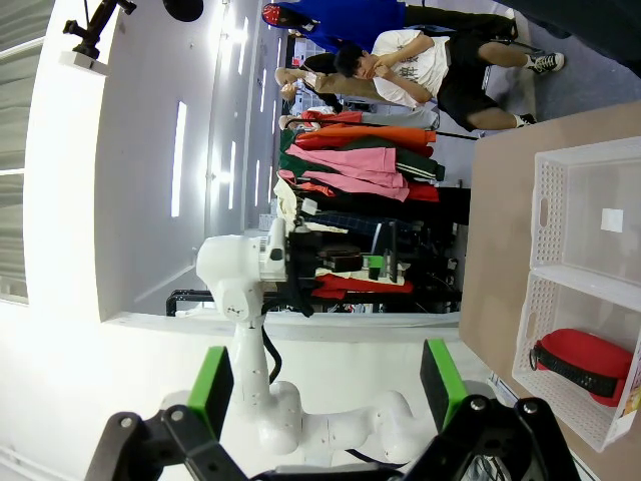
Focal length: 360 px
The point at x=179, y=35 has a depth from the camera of 102.9 inches.
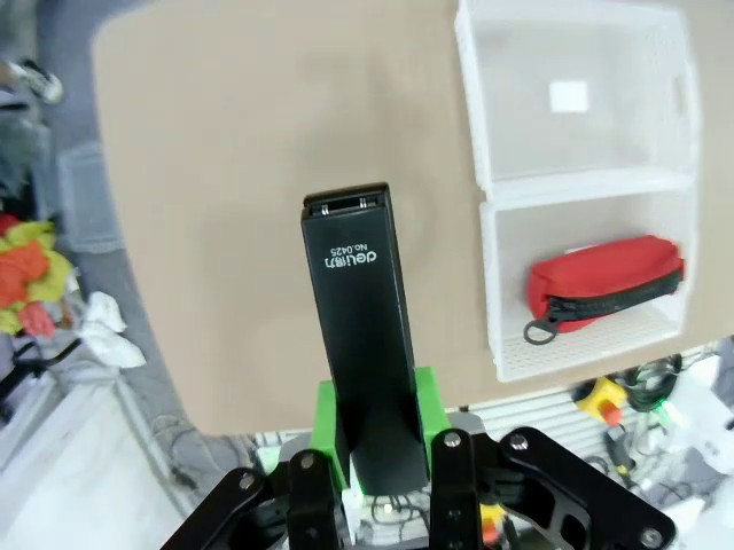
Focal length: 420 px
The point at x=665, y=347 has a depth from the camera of 21.9 inches.
